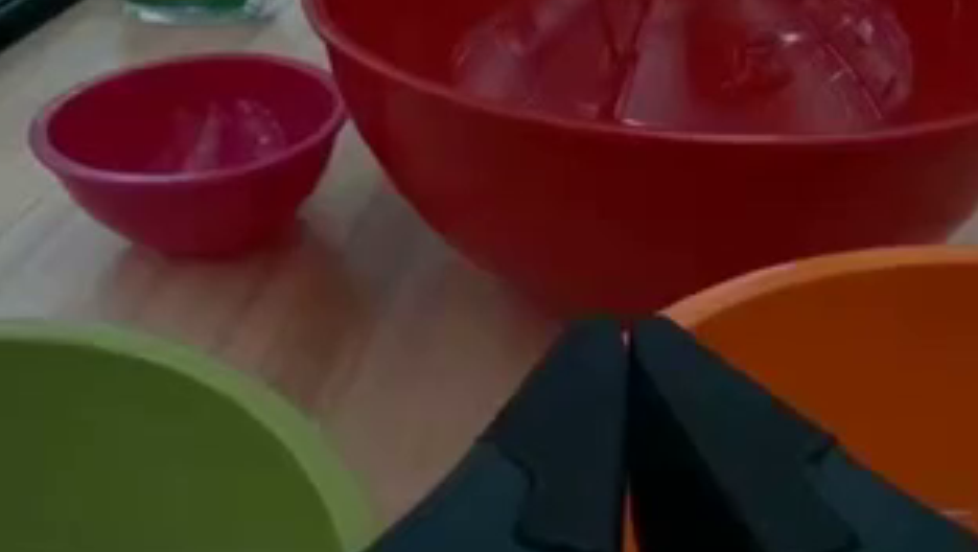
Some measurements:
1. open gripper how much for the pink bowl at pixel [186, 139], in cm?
~10.2 cm
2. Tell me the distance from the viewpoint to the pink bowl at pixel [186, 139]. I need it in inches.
~17.0 in
